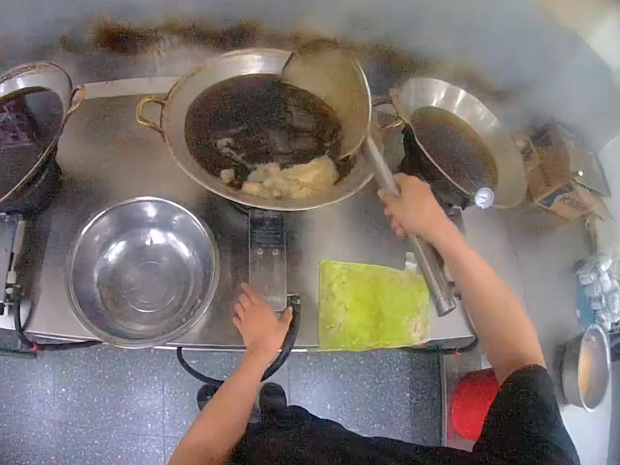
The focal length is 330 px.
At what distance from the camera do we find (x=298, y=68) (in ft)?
2.529

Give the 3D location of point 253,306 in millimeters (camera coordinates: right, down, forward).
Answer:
(-113, 150, 648)

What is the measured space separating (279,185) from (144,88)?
58.1cm

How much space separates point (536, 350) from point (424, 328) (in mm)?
484

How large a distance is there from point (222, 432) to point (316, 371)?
118.7 centimetres

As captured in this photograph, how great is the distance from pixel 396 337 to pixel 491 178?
547 millimetres

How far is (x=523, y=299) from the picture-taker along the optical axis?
106.0cm

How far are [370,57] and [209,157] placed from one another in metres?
0.597

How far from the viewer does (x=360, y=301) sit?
823 mm

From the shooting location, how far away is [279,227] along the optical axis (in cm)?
77.3

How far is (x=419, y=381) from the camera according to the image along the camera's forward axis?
1609 millimetres

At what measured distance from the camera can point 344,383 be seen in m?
1.505

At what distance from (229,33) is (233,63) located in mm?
142

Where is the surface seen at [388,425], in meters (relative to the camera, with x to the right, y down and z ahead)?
(0.436, 0.969, 1.448)

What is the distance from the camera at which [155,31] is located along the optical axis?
78.5 cm

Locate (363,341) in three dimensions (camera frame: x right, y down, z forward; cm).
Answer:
(13.7, 26.3, 77.4)

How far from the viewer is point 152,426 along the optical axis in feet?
3.867

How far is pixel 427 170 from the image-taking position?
2.833 ft
